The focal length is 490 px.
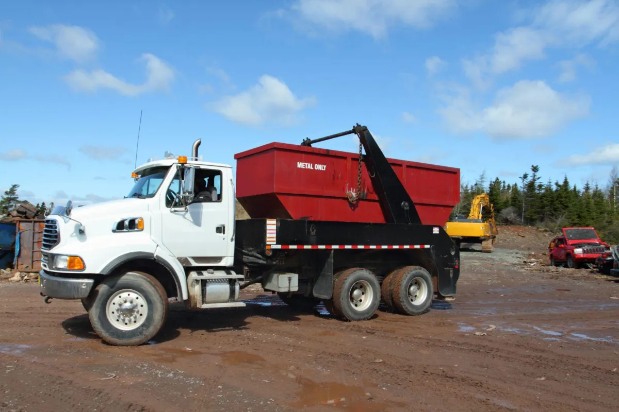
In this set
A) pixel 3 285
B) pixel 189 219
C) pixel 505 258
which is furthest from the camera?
pixel 505 258

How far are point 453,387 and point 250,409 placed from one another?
2.37m

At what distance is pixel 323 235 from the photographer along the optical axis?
928cm

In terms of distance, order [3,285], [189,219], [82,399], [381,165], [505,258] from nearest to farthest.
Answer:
[82,399] < [189,219] < [381,165] < [3,285] < [505,258]

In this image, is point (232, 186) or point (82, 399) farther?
point (232, 186)

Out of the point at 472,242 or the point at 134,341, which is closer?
the point at 134,341

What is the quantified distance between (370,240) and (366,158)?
1737 mm

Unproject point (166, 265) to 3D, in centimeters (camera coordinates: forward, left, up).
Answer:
(780, 226, -94)

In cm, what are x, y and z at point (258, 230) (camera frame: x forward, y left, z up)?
(884, 92, -45)

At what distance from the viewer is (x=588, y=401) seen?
5277 mm

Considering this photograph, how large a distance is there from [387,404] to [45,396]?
357 cm

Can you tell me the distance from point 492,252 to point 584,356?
29.4 meters

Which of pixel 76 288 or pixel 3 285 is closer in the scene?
pixel 76 288

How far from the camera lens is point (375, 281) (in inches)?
400

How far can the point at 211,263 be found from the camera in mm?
8445

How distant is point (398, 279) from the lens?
34.8ft

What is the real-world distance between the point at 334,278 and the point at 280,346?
263cm

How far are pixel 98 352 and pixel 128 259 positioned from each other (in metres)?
1.36

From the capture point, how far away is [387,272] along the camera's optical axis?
11031mm

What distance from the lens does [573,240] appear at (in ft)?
78.5

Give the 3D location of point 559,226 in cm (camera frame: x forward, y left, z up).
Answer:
(5953, -3023, -253)

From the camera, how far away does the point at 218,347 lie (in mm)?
7430

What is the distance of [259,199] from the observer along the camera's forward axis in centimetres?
956
